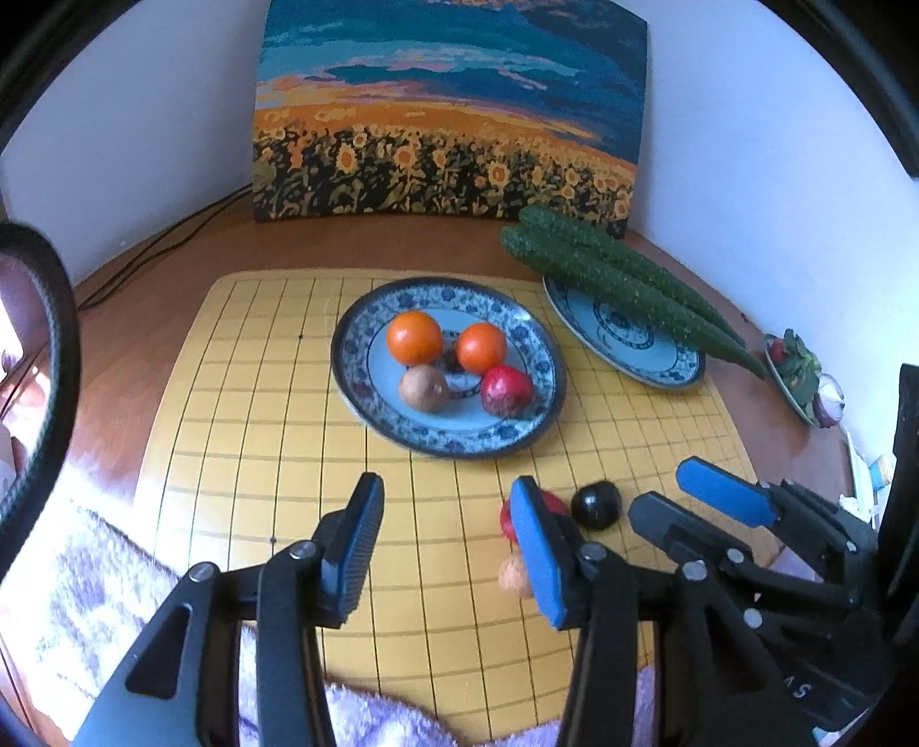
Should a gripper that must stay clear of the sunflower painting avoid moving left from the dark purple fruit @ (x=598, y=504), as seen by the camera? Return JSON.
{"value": "yes"}

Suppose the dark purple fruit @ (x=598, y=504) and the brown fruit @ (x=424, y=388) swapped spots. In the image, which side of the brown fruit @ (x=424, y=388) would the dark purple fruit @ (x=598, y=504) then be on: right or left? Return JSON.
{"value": "left"}

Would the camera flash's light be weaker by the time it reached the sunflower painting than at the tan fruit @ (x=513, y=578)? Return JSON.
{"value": "yes"}

